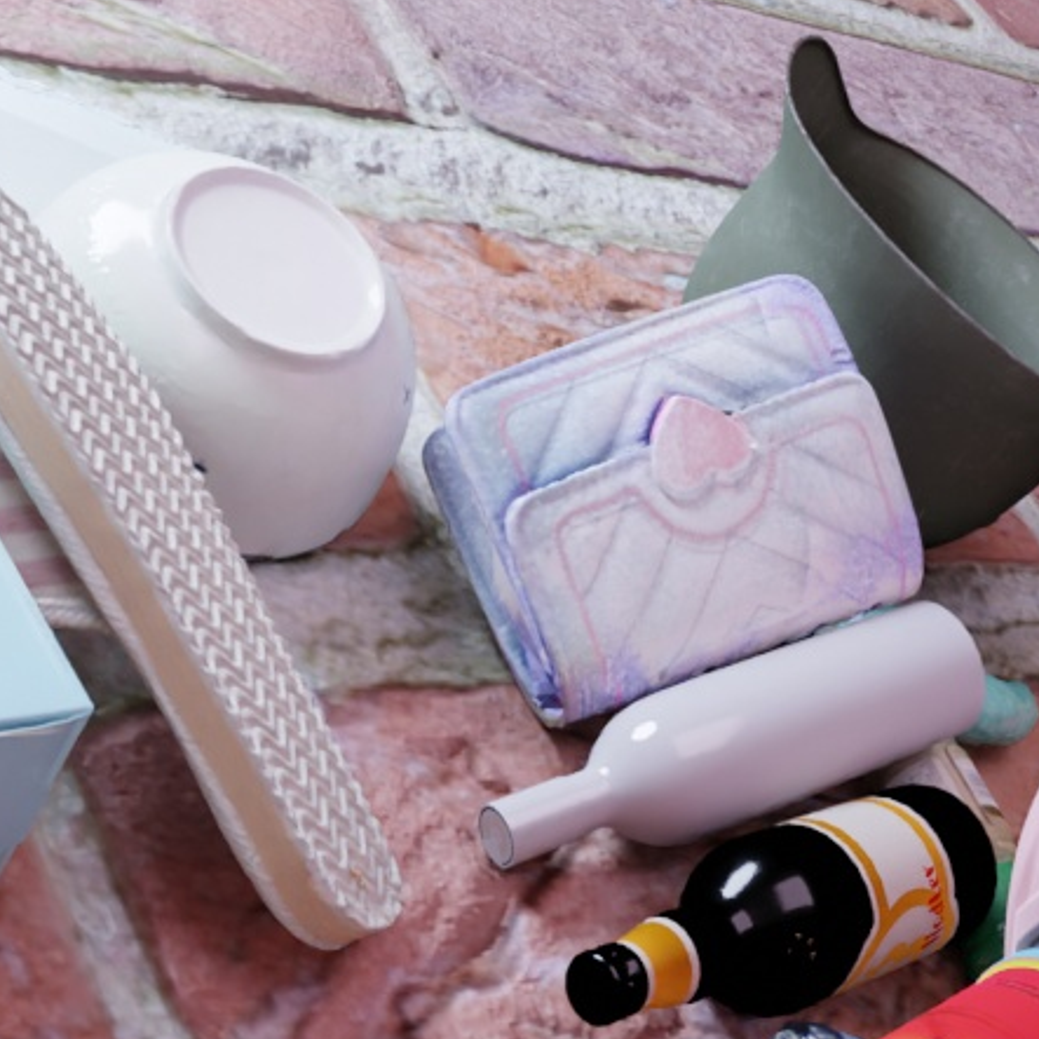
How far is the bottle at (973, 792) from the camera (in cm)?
80.3
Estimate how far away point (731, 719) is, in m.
0.716
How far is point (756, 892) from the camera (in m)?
0.670
